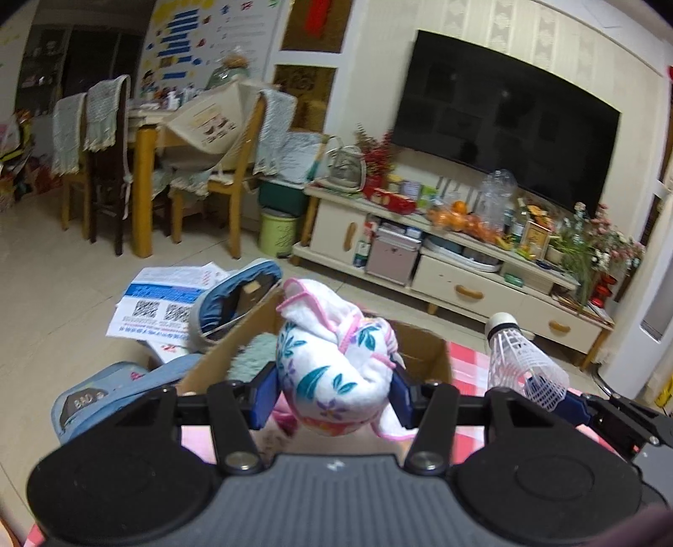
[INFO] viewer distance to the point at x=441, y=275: 1.3 meters.
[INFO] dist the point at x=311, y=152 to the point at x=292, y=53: 0.7 meters.
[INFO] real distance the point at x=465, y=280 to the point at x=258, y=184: 1.1 meters.
